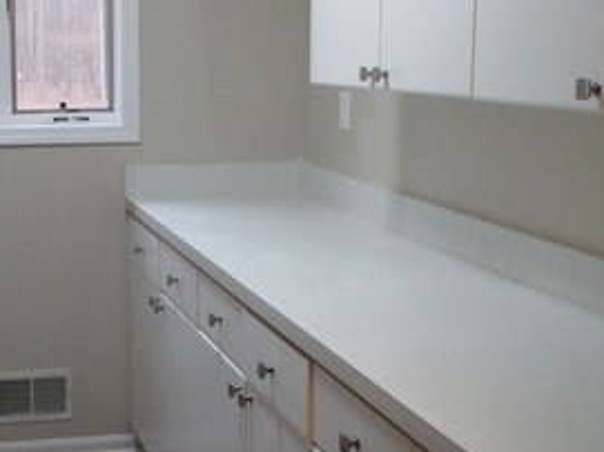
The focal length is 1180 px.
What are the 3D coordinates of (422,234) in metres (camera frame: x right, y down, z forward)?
(0.31, 0.02, 3.19)

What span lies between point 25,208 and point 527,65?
2366mm

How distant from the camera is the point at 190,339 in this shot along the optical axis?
10.3 feet

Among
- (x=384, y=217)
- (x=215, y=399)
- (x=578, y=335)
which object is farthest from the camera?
(x=384, y=217)

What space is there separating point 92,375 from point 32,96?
100cm

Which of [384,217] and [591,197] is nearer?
[591,197]

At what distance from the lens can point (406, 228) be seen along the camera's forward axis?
3.28 m

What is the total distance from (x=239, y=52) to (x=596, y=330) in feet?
7.00

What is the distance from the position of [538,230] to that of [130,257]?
176 centimetres

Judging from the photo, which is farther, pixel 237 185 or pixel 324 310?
pixel 237 185

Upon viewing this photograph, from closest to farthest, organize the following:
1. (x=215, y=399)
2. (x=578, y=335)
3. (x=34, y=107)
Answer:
(x=578, y=335), (x=215, y=399), (x=34, y=107)

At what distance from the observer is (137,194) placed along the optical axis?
4031 millimetres

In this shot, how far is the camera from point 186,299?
10.5ft

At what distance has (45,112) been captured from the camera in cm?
406

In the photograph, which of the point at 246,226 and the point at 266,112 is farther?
the point at 266,112

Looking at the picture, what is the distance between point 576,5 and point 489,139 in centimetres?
107

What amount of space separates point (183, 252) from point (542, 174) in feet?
3.27

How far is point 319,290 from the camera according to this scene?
2497 mm

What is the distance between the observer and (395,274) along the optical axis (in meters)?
2.72

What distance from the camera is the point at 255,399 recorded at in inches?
101

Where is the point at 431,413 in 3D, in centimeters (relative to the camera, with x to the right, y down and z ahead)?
(18, 26, 170)

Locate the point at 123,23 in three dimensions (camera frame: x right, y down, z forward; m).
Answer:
(-0.61, -0.69, 3.97)

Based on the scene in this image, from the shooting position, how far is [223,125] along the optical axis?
4.11 m
